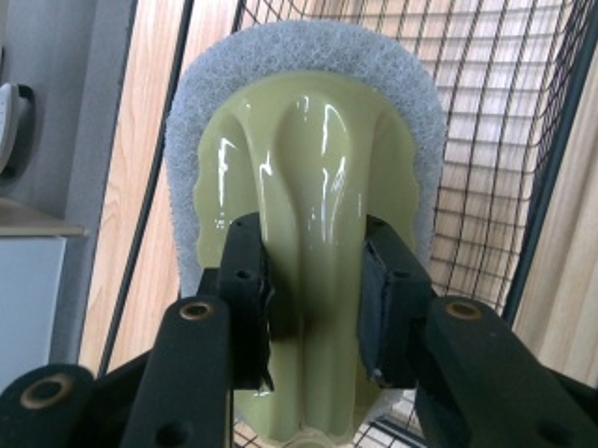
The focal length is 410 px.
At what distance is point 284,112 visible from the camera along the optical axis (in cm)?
8.7

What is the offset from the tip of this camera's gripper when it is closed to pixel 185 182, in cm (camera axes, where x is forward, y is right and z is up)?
(0.3, -3.3, 2.0)

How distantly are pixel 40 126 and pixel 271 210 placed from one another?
176.2cm

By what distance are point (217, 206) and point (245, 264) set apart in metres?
0.033

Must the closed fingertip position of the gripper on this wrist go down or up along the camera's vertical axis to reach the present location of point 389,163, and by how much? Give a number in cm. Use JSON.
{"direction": "up", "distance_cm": 2.2}

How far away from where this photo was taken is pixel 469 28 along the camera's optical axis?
0.218 metres

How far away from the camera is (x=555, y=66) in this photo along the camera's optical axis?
198mm

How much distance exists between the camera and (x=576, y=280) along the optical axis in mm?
198

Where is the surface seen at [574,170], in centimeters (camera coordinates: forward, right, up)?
(19.8, 12.7, 2.5)

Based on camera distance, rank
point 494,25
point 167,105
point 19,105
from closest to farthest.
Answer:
point 494,25 < point 167,105 < point 19,105

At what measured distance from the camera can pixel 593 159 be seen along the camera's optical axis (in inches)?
7.67

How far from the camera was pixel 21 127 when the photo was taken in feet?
5.132

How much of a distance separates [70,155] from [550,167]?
5.130 ft

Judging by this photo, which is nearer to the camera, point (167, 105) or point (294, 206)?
point (294, 206)

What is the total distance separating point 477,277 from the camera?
21.4cm

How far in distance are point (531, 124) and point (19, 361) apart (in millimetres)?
1514

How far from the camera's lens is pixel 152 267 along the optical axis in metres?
0.333

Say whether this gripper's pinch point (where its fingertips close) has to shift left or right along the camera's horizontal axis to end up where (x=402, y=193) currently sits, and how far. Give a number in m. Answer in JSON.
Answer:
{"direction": "right", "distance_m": 0.027}

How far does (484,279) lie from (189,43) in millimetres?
271

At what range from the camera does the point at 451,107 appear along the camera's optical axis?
0.222m

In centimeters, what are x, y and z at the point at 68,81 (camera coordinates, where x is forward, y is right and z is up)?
(139.5, -83.4, 51.7)

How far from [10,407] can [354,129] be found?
3.00 inches

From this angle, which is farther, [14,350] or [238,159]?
[14,350]

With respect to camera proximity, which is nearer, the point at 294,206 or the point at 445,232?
the point at 294,206

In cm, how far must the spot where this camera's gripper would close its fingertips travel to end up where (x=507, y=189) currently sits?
14.1

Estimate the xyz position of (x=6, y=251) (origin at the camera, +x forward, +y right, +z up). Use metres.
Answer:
(1.127, -0.865, -0.081)

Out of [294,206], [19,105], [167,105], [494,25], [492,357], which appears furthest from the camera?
[19,105]
